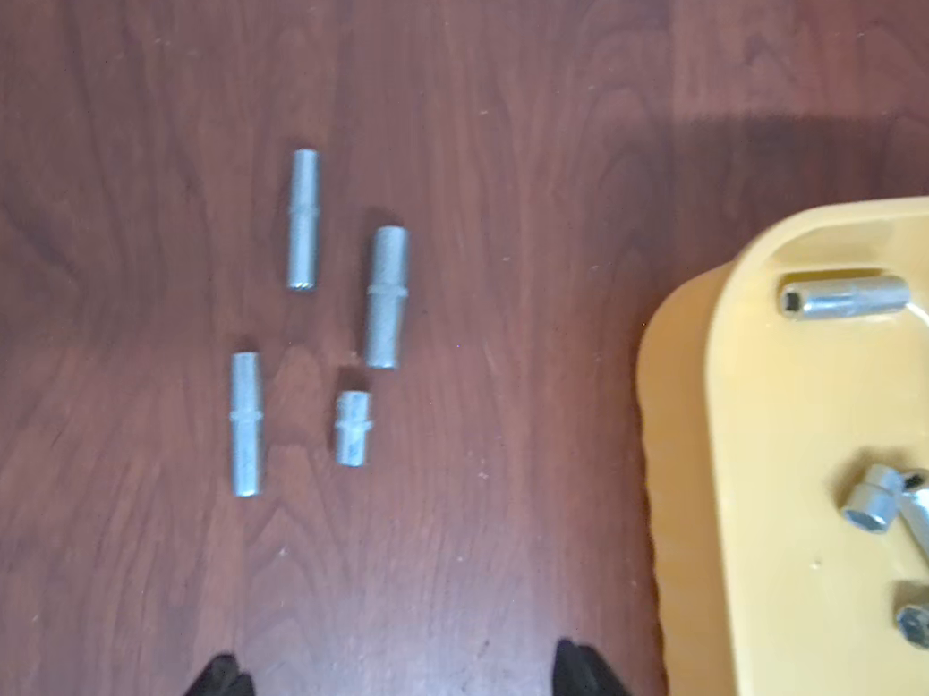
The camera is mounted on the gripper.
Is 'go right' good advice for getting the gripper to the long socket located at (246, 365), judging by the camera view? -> no
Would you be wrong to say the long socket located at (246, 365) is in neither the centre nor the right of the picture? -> no
